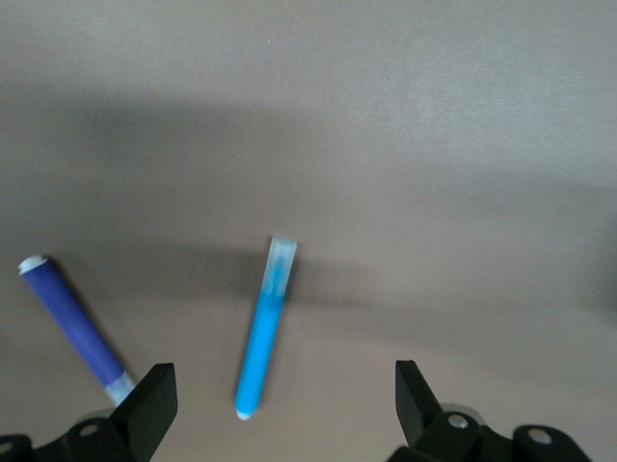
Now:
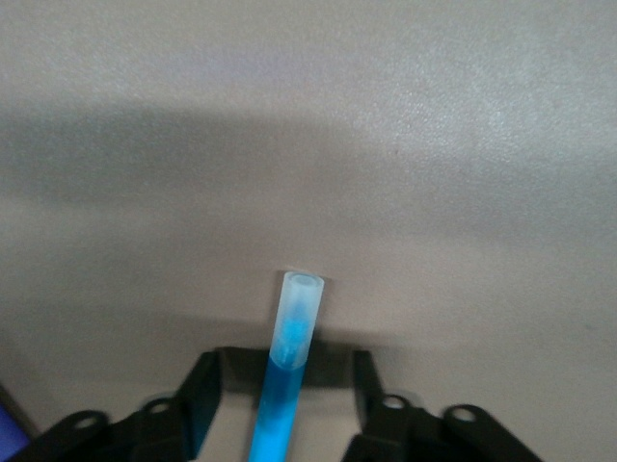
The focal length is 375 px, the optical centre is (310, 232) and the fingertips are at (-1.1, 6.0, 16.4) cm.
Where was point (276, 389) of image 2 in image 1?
[265, 307]
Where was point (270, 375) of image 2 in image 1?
[261, 300]
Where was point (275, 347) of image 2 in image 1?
[264, 284]
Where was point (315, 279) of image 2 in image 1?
[291, 242]
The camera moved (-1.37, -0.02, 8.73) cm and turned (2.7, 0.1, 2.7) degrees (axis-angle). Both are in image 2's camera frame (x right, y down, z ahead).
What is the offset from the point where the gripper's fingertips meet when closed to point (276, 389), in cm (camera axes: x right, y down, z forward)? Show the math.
In image 1: (265, 307)
Lens distortion: small
Corrected for the turn = (265, 307) rotated by (-2.7, -0.1, -2.7) degrees = (268, 328)
Parallax in y = 328 - 389 = -61 px
Pixels from centre = 328 - 232 = 96 px
Depth = (focal length · move down - pixels from centre · move ahead) / parallax = (375 · (-0.02) - 96 · 8.73) / (-61) = (-7.5 - 838.08) / (-61) = -845.58 / (-61) = 13.9 cm
Right of the camera = (x - centre x) · depth / focal length = (276 - 310) · 13.9 / 375 = -1.3 cm
Down from the camera = (y - centre y) · depth / focal length = (389 - 232) · 13.9 / 375 = 5.8 cm
Offset = (right, down, depth) - fingertips = (-1.3, 5.8, 13.9) - (-1.1, 6.0, 16.4) = (-0.2, -0.2, -2.5) cm
Would the fingertips close on that exact spot? yes
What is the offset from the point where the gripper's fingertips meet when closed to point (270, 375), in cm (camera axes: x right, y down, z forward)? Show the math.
In image 1: (261, 300)
Lens distortion: small
Corrected for the turn = (261, 300) rotated by (-2.7, -0.1, -2.7) degrees = (264, 321)
Parallax in y = 321 - 375 = -54 px
Pixels from centre = 321 - 232 = 89 px
Depth = (focal length · move down - pixels from centre · move ahead) / parallax = (375 · (-0.02) - 89 · 8.73) / (-54) = (-7.5 - 776.97) / (-54) = -784.47 / (-54) = 14.5 cm
Right of the camera = (x - centre x) · depth / focal length = (270 - 310) · 14.5 / 375 = -1.5 cm
Down from the camera = (y - centre y) · depth / focal length = (375 - 232) · 14.5 / 375 = 5.5 cm
Offset = (right, down, depth) - fingertips = (-1.5, 5.5, 14.5) - (-1.1, 6.0, 16.4) = (-0.4, -0.5, -1.9) cm
Would the fingertips close on that exact spot? yes
